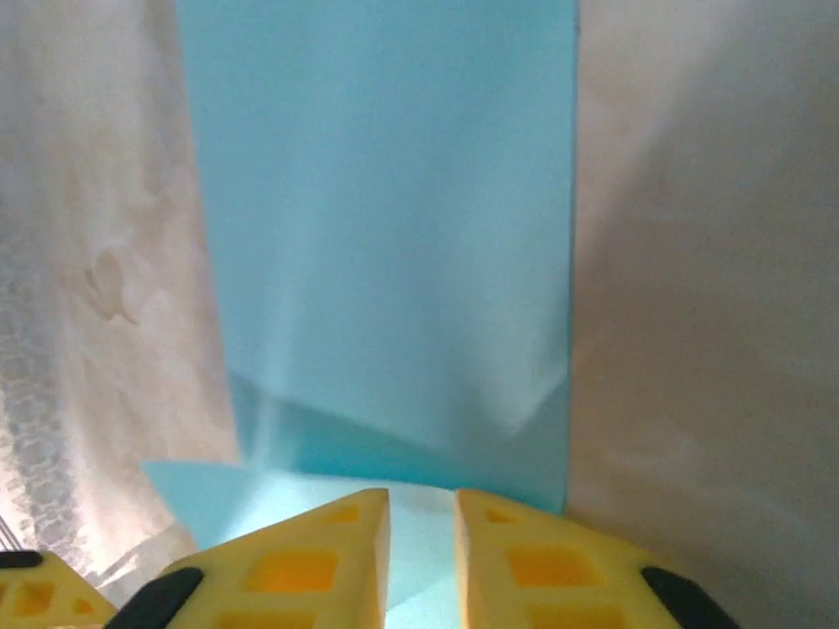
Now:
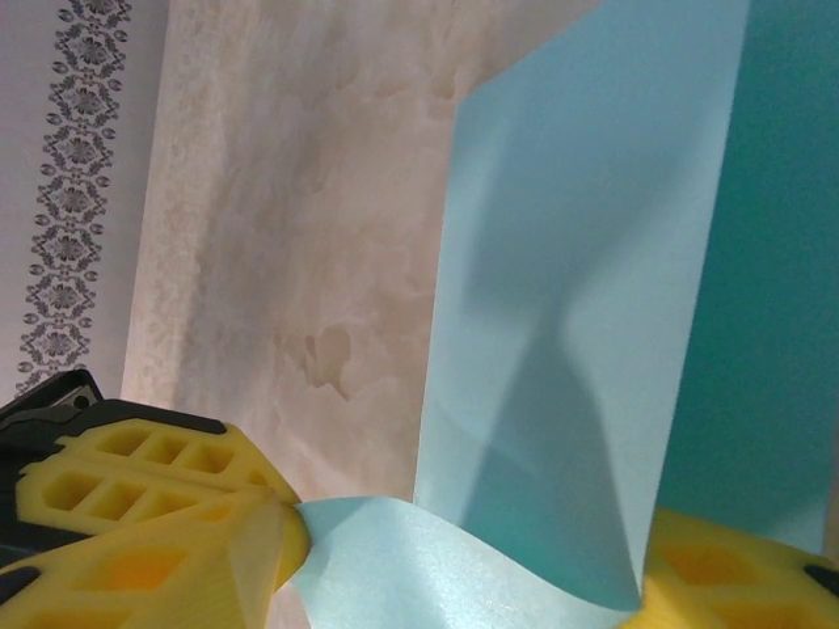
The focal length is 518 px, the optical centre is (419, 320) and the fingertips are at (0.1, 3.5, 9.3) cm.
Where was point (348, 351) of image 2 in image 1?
[121, 276]
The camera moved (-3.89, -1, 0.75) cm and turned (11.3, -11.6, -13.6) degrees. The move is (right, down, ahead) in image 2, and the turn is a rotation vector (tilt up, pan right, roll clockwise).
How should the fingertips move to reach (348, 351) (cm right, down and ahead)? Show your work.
Match in image 1: (121, 276)
Lens distortion: small
With the camera's turn undone = (121, 276) rotated by (-11.3, 11.6, 13.6) degrees = (254, 326)
Parallax in x = 254 - 348 = -94 px
Pixels from centre = 254 - 419 = -165 px
Depth = (focal length * move right - pixels from centre * move ahead) / parallax = (518 * (-3.89) - (-165) * 0.75) / (-94) = (-2015.02 - (-123.75)) / (-94) = -1891.27 / (-94) = 20.1 cm
Right of the camera = (x - centre x) * depth / focal length = (348 - 419) * 20.1 / 518 = -2.8 cm
Down from the camera = (y - centre y) * depth / focal length = (351 - 320) * 20.1 / 518 = 1.2 cm
Offset = (right, down, depth) - fingertips = (-2.8, 1.2, 20.1) - (0.1, 3.5, 9.3) = (-2.9, -2.3, 10.8) cm
Is that point where the fingertips would close? no
